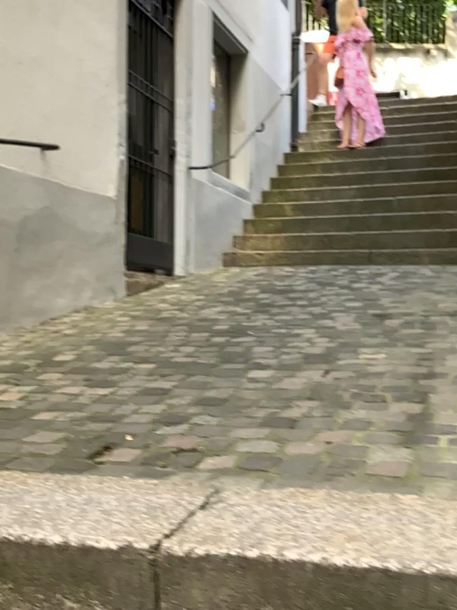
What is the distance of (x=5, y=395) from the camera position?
2783 millimetres

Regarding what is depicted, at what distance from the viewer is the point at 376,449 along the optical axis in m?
2.02

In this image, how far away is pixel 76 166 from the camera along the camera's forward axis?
472 centimetres

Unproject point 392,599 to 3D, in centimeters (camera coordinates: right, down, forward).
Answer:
(25, 44, 137)

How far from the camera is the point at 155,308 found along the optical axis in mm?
4648

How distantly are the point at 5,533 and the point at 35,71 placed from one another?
3166 mm

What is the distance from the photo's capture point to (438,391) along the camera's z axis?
255 centimetres

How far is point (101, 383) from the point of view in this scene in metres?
2.92

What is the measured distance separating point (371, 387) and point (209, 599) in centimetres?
130

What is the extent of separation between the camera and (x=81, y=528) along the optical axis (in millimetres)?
1602

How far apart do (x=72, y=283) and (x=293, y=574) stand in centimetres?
348

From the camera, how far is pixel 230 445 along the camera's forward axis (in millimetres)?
2126

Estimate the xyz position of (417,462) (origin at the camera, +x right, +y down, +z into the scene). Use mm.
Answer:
(402, 333, 1903)

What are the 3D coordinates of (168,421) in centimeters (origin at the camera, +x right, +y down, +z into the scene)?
(-16, 31, 239)

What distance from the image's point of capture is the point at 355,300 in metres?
4.61
